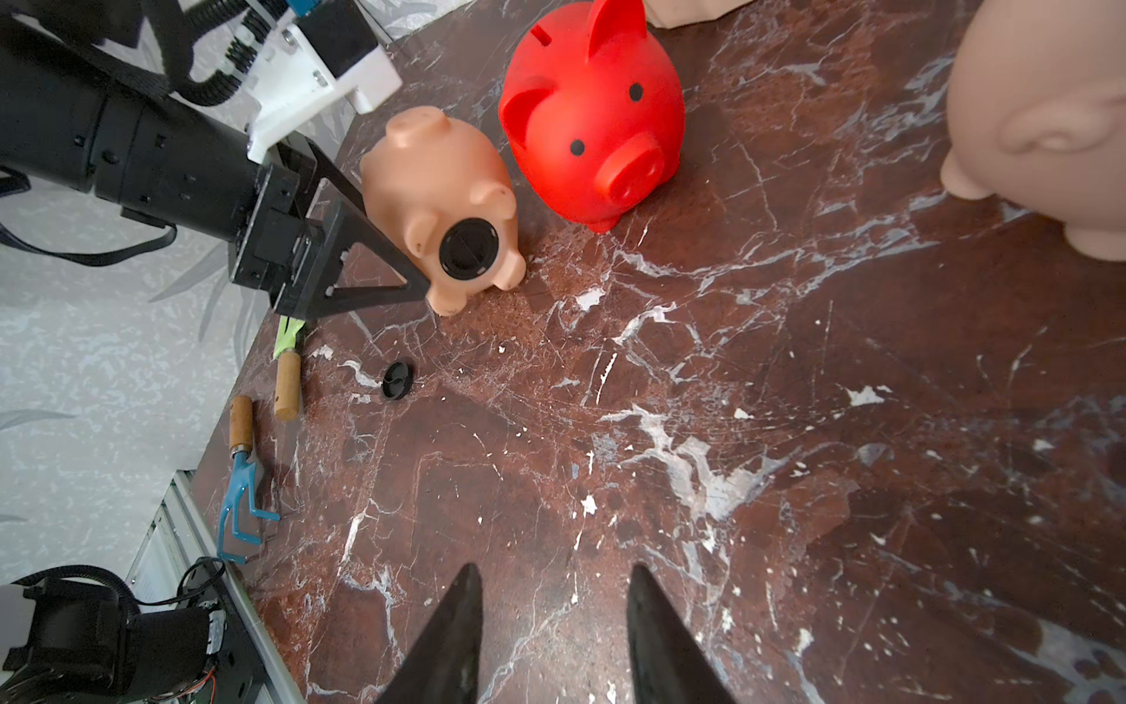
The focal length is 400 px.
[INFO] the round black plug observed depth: 28 centimeters
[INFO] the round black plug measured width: 4 centimeters
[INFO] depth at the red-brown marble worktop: 19 centimeters
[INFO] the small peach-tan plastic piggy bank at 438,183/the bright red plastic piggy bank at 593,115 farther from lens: The small peach-tan plastic piggy bank
